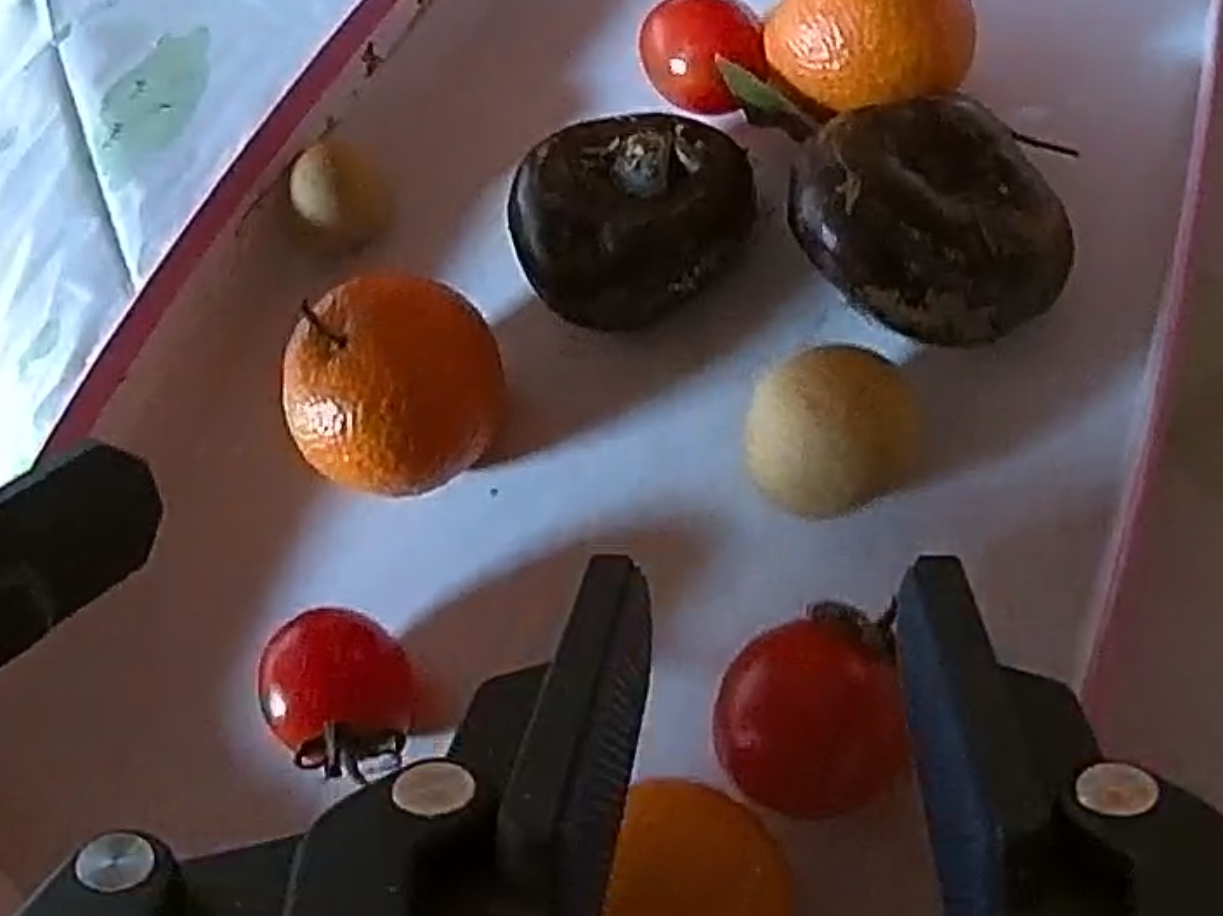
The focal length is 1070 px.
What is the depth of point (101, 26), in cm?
32.1
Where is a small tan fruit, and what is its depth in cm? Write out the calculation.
Location: (831, 432)
Edge pixels: (745, 432), (923, 432)
Size in pixels = 923 - 745 = 178 px
Actual size ~ 2.7 cm
Depth = focal length * actual size / size in pixels = 1070 * 2.7 / 178 = 16.2 cm
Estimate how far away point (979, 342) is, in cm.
16.9
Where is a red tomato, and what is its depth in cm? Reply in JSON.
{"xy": [805, 715], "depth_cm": 13.2}
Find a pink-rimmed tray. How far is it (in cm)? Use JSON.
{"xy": [1062, 427], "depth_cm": 17.1}
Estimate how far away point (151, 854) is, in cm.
6.4
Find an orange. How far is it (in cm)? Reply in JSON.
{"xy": [684, 915], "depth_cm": 11.3}
